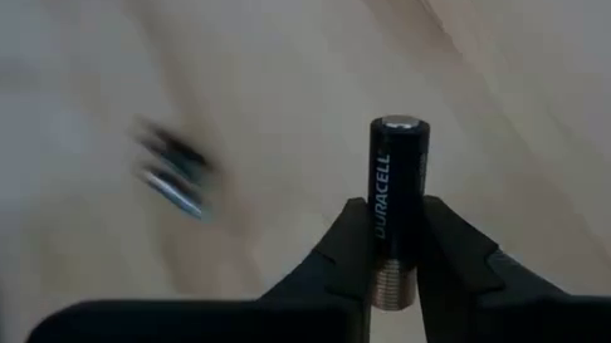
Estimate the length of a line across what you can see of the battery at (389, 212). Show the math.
Actual span ≈ 1.1 cm
Endpoints: (370, 212), (421, 213)
Apparent span = √((421 - 370)² + (213 - 212)²) = 51 px
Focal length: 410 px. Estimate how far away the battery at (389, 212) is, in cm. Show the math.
Distance from the camera = focal length × actual span / apparent span = 410 × 1.1 / 51 = 8.8 cm
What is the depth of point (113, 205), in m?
0.24
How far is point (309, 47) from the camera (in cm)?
19.7
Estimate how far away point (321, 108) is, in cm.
19.1
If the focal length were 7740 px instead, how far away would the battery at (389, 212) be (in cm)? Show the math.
Distance from the camera = focal length × actual span / apparent span = 7740 × 1.1 / 51 = 166.9 cm
